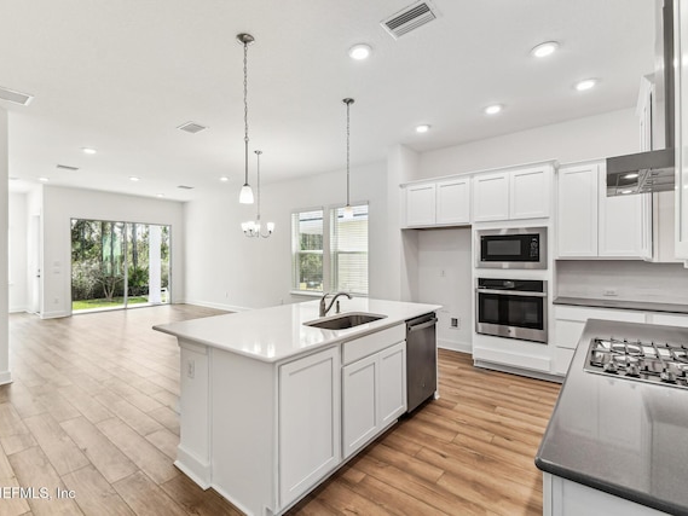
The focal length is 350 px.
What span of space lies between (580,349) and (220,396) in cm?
194

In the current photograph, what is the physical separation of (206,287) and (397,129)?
6877 millimetres

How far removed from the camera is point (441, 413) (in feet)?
10.3

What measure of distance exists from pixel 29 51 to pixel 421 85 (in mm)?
3221

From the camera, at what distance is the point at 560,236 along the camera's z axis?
12.7 ft

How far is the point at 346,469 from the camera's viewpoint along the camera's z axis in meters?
2.30

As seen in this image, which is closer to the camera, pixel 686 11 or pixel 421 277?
pixel 686 11

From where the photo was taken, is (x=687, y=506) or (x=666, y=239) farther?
(x=666, y=239)

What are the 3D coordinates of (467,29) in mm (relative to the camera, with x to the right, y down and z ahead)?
(867, -1615, 2478)

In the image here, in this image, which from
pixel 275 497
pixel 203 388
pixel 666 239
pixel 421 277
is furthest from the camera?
pixel 421 277

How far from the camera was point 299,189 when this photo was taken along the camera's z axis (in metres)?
7.04

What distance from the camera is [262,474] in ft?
5.91

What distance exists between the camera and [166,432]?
2.71 m

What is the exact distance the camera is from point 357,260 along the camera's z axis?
6.17 metres

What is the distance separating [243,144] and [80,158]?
290 cm

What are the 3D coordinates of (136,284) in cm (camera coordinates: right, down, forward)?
(-546, 70, 882)

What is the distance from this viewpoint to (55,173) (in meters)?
6.27

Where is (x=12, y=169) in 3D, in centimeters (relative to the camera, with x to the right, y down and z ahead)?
(-597, -159, 597)

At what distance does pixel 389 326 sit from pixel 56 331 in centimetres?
657

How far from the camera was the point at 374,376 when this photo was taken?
2.53m

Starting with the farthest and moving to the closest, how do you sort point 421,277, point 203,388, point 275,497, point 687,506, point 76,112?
point 421,277
point 76,112
point 203,388
point 275,497
point 687,506

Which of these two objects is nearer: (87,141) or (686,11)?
(686,11)

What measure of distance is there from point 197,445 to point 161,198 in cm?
853
